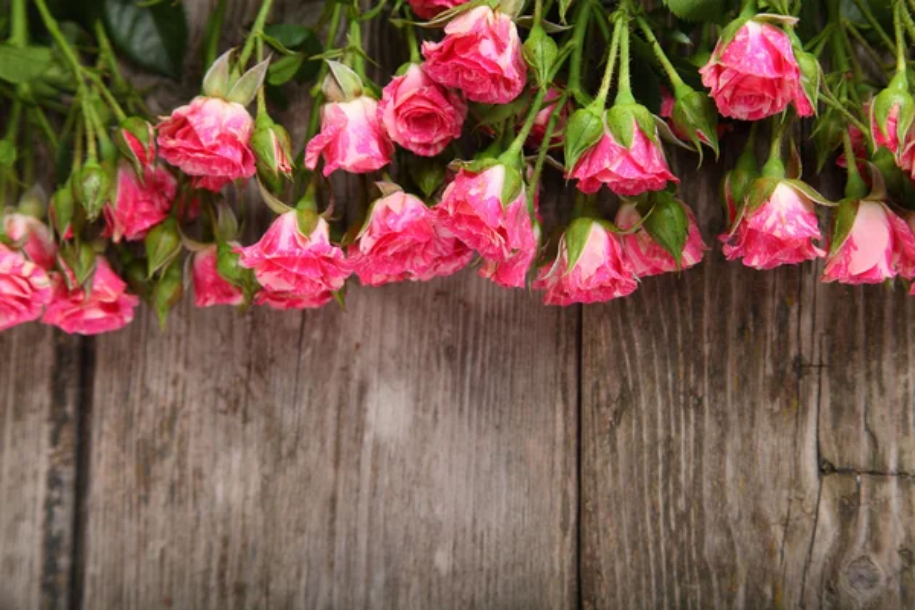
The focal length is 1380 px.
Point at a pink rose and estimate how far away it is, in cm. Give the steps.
Location: (404, 244)
Endpoints: (354, 243), (471, 252)
Span in the image = √((471 - 354)² + (252 - 243)²) = 117 px
True span ≈ 3.7 cm
Depth = focal length · true span / span in the image = 1380 · 3.7 / 117 = 43.6 cm
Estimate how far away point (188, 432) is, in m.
0.52
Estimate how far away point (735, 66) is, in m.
0.40
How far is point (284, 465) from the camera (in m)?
0.51
